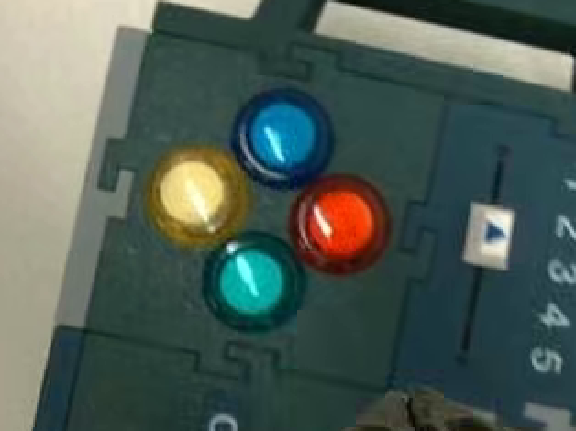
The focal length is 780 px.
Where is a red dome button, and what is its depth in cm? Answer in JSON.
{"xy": [340, 224], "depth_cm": 24.5}
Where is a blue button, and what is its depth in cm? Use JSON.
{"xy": [283, 136], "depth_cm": 24.4}
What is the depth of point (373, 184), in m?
0.254
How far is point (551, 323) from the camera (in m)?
0.257
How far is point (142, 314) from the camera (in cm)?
24.9
